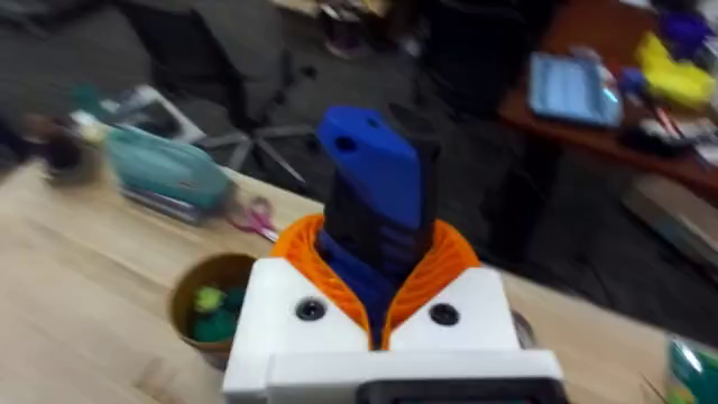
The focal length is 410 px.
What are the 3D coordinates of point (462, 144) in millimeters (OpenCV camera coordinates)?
(563, -294, 2329)

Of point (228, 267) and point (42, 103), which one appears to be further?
point (42, 103)

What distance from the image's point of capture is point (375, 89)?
8.891 ft

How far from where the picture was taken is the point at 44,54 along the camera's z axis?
9.673 feet

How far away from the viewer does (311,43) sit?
309.4cm

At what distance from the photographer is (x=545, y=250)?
1.814 metres

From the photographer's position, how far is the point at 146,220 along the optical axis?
765 millimetres

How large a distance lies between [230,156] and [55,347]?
5.163 feet

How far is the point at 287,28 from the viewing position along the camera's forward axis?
127.47 inches

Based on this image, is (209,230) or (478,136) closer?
(209,230)

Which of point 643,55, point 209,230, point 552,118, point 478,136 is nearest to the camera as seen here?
point 209,230

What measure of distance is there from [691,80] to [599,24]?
0.486 m

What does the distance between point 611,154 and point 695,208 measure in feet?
3.510

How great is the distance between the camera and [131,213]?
30.49 inches

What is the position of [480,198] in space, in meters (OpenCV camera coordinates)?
(0.586, 0.011, 2.051)

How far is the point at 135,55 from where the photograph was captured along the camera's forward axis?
2970 millimetres

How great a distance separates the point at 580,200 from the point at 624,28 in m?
0.796
